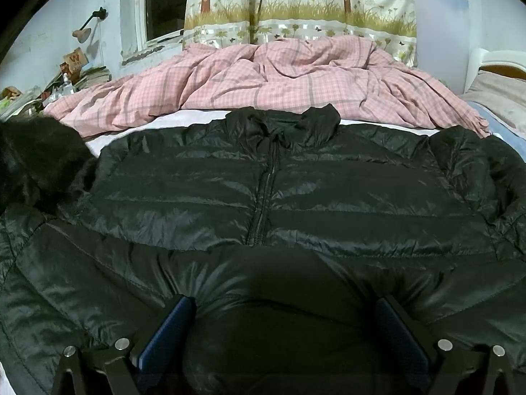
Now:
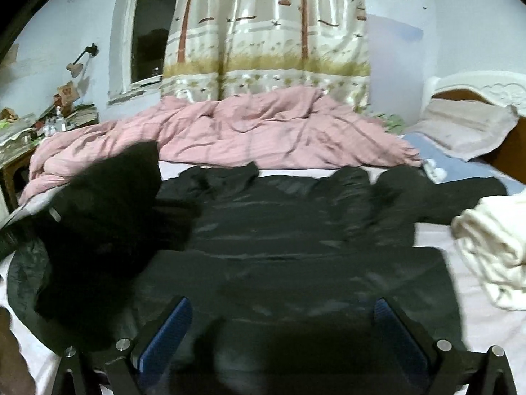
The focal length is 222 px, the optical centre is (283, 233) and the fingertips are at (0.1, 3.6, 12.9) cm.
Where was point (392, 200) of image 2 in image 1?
[500, 177]
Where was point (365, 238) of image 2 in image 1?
[507, 224]
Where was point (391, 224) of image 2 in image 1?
[524, 209]
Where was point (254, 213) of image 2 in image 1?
[357, 171]
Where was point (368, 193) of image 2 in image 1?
[486, 165]
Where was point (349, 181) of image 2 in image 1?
[465, 146]
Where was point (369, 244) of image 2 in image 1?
[515, 233]
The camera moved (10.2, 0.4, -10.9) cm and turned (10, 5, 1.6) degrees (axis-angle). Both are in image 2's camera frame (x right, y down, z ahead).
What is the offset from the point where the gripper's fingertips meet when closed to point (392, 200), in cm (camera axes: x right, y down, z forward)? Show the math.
In image 1: (500, 177)
Lens distortion: too large to triangulate
Estimated depth ≈ 29.9 cm
Right of the camera ≈ 16.2 cm
Down from the camera ≈ -4.9 cm
Offset = (right, down, depth) - fingertips = (16.2, -4.9, 29.9) - (0.1, 3.6, 12.9) = (16.1, -8.5, 17.0) cm
Between the fingers? no
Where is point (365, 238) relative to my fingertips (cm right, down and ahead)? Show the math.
In image 1: (507, 224)
Lens distortion: too large to triangulate
Estimated depth ≈ 25.9 cm
Right of the camera ≈ 10.0 cm
Down from the camera ≈ 0.6 cm
Offset = (right, down, depth) - fingertips = (10.0, 0.6, 25.9) - (0.1, 3.6, 12.9) = (9.9, -3.0, 13.0) cm
Between the fingers? no
